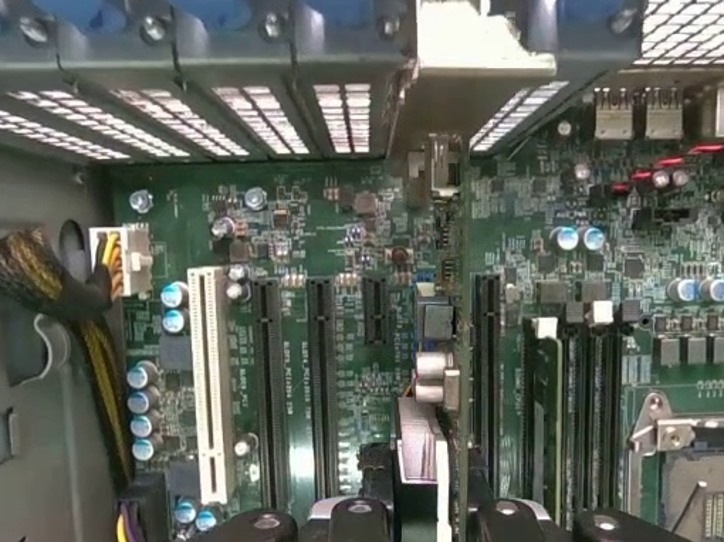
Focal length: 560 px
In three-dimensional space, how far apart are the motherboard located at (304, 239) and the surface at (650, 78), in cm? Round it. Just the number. 13
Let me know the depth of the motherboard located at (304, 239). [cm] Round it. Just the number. 21
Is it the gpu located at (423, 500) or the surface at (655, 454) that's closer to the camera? gpu located at (423, 500)
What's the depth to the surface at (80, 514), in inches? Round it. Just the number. 7
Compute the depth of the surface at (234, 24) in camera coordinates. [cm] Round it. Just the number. 10
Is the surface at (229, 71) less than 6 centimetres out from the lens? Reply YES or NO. NO
